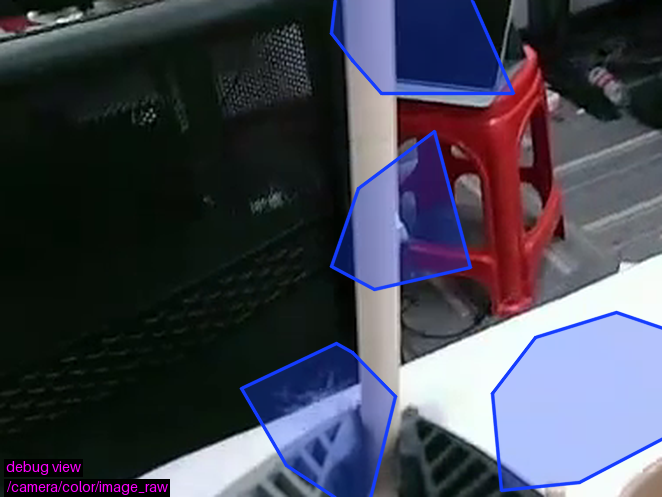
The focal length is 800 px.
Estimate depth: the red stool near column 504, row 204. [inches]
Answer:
Roughly 40.1 inches
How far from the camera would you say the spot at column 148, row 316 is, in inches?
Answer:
Roughly 23.0 inches
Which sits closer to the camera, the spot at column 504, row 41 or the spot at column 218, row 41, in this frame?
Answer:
The spot at column 218, row 41
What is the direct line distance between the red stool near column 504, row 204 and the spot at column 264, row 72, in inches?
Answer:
Roughly 23.6 inches
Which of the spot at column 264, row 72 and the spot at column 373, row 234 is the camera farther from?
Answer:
The spot at column 264, row 72
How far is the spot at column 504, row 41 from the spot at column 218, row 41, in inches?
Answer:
Roughly 24.4 inches
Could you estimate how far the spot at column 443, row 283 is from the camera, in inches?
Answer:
Roughly 44.9 inches
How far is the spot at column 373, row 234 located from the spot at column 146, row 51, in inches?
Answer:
Roughly 14.1 inches
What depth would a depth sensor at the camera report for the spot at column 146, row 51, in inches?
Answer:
Roughly 17.3 inches
